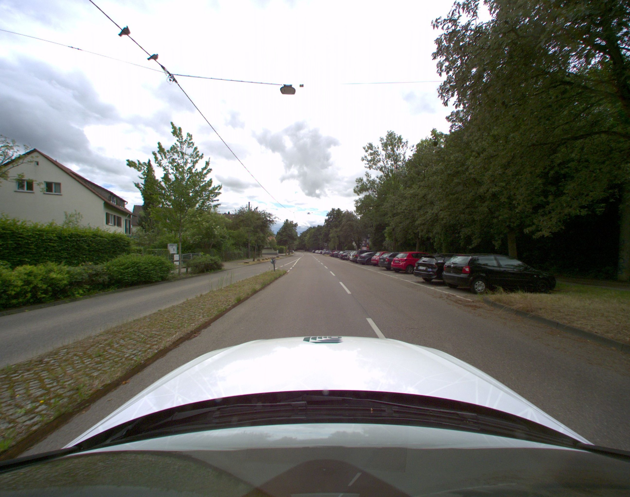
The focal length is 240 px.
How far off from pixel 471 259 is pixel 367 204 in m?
21.5

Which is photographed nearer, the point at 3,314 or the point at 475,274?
the point at 3,314

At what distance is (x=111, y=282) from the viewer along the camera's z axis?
30.3ft

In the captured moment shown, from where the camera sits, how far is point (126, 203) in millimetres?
36723

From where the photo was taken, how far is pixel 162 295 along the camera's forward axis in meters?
8.28

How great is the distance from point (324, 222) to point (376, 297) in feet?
233

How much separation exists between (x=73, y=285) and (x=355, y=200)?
26135mm

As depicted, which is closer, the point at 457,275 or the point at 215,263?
the point at 457,275

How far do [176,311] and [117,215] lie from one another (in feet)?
121

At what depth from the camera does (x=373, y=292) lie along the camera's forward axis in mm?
8490

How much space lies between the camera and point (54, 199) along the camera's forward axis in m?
25.3

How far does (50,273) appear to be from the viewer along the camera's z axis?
7.01 m

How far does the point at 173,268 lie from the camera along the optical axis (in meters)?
12.2

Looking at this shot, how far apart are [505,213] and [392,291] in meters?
7.08

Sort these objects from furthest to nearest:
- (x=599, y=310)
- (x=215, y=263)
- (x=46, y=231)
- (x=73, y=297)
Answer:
(x=215, y=263)
(x=46, y=231)
(x=73, y=297)
(x=599, y=310)

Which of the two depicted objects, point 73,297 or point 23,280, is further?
point 73,297

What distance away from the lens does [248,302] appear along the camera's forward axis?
691cm

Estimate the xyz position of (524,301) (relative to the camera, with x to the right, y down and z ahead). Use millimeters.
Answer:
(4824, 1265, 5538)

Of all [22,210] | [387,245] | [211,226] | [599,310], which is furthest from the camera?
[387,245]

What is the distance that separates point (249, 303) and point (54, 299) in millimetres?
6014

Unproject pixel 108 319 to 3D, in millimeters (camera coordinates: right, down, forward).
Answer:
(-4909, 1660, 5494)

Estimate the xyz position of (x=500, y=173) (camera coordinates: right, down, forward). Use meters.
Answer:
(4.65, -1.87, 6.05)

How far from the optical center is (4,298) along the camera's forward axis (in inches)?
233
